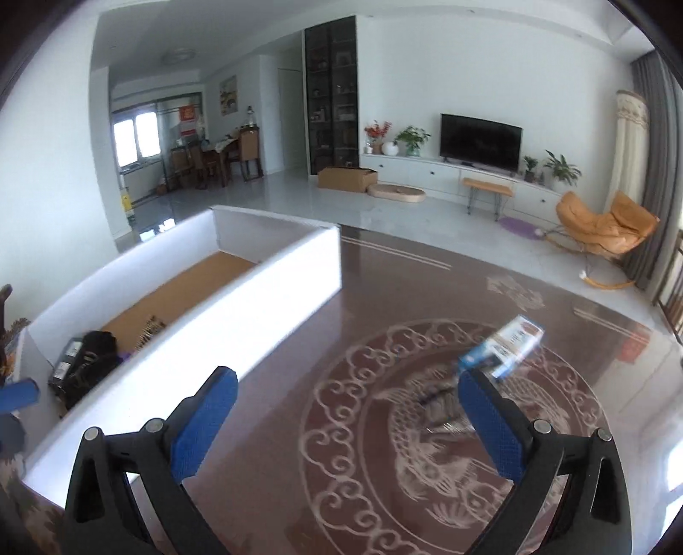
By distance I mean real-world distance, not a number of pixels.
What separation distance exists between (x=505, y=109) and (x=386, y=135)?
4.710 ft

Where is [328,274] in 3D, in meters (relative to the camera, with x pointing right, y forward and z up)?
(-0.023, 0.334, 0.023)

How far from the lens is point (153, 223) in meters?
2.521

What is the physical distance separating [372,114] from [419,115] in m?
0.593

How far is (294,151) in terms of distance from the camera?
4.158m

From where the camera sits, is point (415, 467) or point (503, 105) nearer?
point (415, 467)

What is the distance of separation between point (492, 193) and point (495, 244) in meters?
0.830

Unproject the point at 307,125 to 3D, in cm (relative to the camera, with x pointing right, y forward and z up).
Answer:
(-51.8, 302.9, 227.3)

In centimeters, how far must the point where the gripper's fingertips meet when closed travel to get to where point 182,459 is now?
9.0

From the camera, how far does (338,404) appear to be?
0.760 ft

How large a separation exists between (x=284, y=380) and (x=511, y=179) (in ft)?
8.776

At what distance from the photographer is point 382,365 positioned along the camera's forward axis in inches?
10.58

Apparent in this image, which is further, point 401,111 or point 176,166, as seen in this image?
point 176,166

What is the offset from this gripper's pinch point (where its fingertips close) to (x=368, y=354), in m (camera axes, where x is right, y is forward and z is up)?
(0.024, 0.153, -0.030)

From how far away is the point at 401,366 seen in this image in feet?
0.873

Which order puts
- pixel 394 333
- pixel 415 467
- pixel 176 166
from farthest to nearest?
pixel 176 166, pixel 394 333, pixel 415 467

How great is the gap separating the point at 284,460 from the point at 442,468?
13.1cm

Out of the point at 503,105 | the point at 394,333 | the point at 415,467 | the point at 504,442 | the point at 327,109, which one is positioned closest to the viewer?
the point at 504,442

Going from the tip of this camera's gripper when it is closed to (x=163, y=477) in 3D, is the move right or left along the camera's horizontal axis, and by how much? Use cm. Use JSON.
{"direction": "left", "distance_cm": 4.6}

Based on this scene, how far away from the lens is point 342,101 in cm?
260.8

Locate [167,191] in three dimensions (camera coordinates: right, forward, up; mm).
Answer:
(-3490, 3989, 1993)

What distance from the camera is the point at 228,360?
22.5 cm

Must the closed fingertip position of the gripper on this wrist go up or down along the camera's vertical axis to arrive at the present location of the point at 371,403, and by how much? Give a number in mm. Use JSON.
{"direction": "down", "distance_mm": 67}

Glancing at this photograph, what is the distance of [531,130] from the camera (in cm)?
173.9

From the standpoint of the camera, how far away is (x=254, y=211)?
0.404 m

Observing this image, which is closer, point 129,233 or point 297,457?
point 297,457

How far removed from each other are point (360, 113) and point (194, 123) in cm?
375.7
